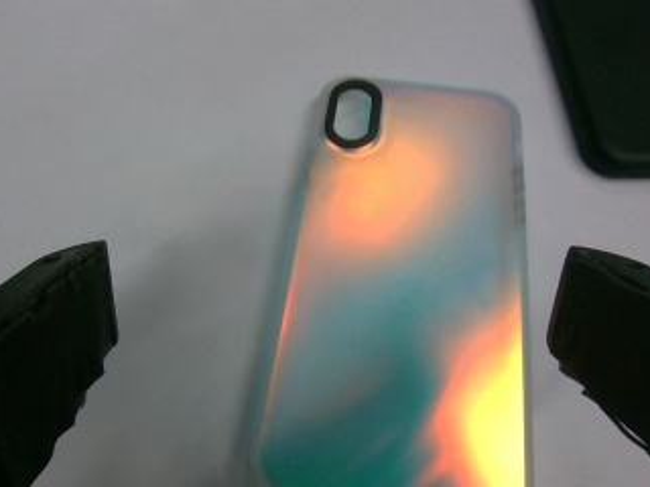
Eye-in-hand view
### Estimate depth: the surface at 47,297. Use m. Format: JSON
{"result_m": 0.065}

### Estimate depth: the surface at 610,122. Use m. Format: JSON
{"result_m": 0.166}

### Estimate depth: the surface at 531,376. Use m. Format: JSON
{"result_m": 0.137}

